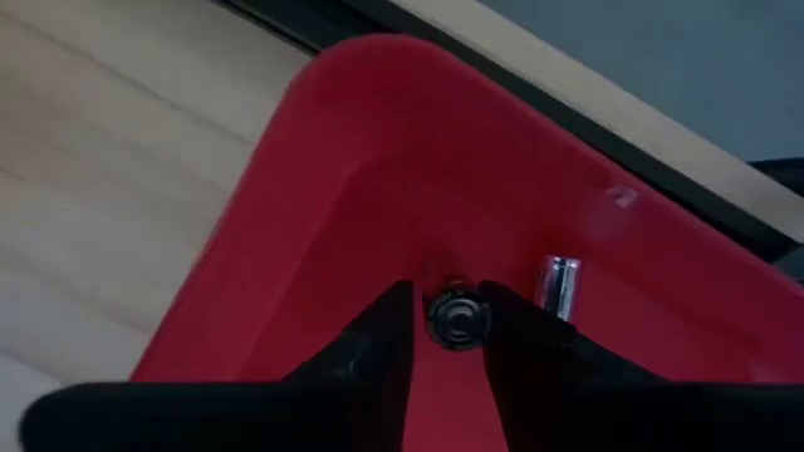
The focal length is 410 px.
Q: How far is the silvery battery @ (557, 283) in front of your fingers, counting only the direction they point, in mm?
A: About 23 mm.
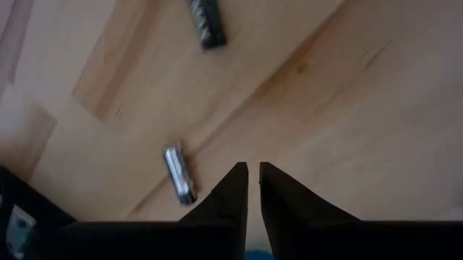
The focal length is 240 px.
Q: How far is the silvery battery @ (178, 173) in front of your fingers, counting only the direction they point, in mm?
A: About 54 mm.
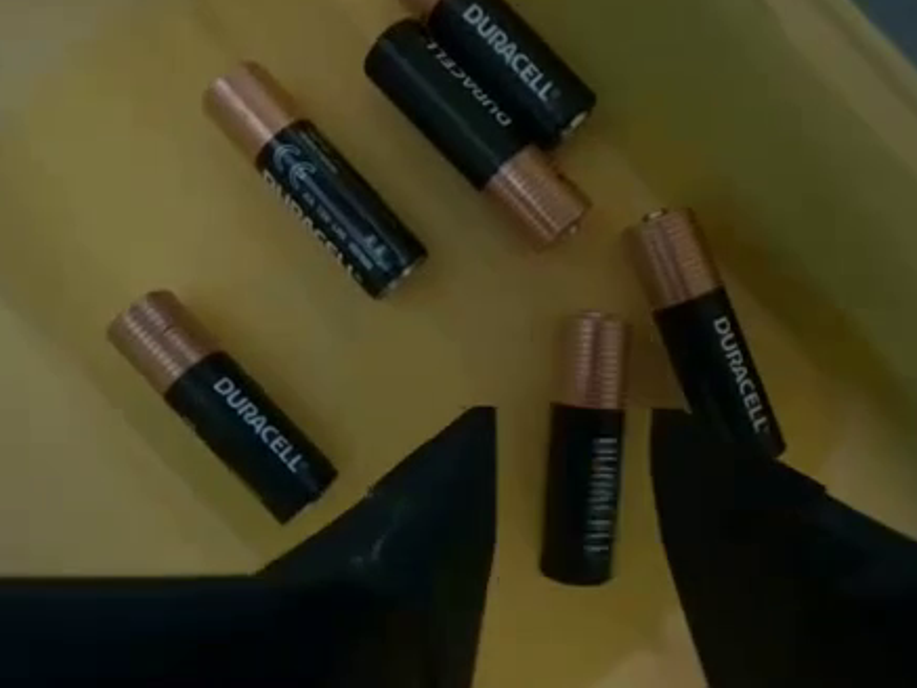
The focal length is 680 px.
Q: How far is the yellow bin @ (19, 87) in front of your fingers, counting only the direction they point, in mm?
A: About 45 mm.
